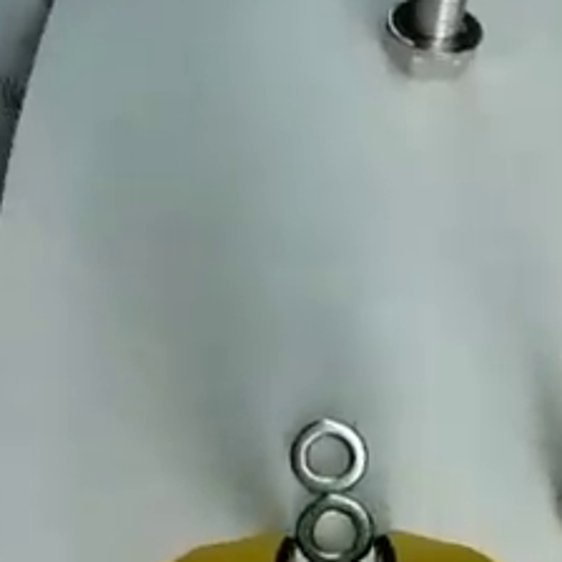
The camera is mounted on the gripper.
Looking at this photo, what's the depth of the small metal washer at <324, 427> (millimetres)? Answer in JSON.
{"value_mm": 134}
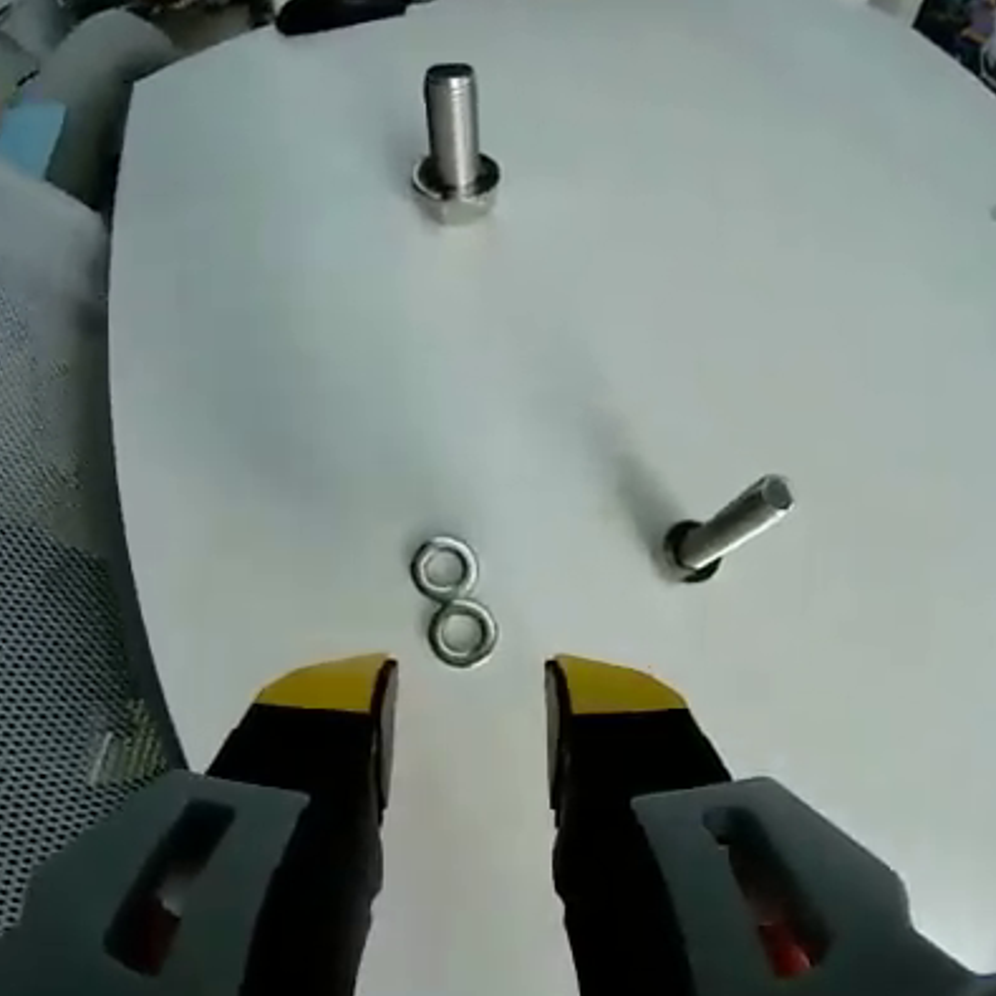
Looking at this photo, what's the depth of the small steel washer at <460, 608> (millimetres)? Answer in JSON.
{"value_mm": 146}
